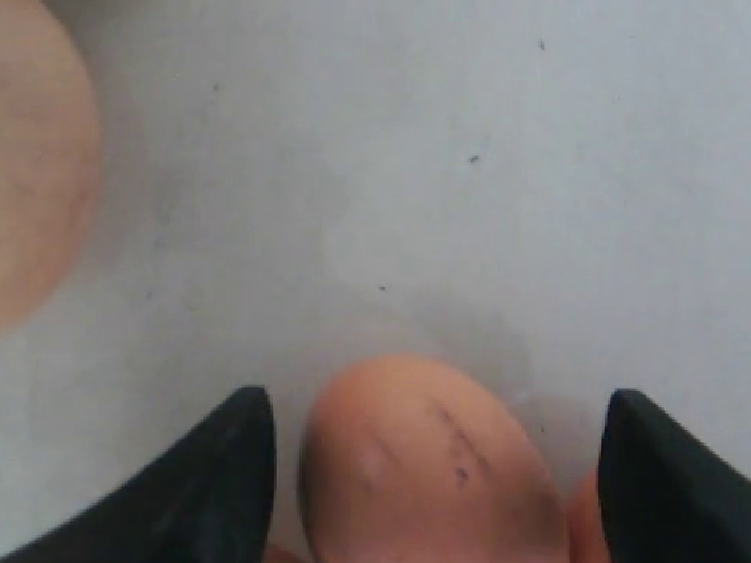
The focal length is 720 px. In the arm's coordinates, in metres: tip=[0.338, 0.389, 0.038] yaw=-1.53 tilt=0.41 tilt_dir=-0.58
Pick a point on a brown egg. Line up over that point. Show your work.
Brown egg: pixel (426, 489)
Spot straight below the gripper: (442, 440)
Offset right in the image ≈ -0.005 m
Offset up in the image ≈ -0.004 m
Image right, in the arm's axes = (cos(yaw), sin(yaw)) = (cos(-1.53), sin(-1.53)) = (0.041, -0.999)
Image up, in the arm's axes = (-sin(yaw), cos(yaw)) = (0.999, 0.041)
Move = offset right * image right + offset up * image up = -0.005 * (0.041, -0.999) + (-0.004) * (0.999, 0.041) = (-0.004, 0.005) m
New position = tip + move = (0.338, 0.389) + (-0.004, 0.005) = (0.334, 0.394) m
Distance to move = sqrt((-0.004)^2 + 0.005^2) = 0.006 m
Lined up to begin with (within 0.02 m)? 0.006 < 0.02, so yes
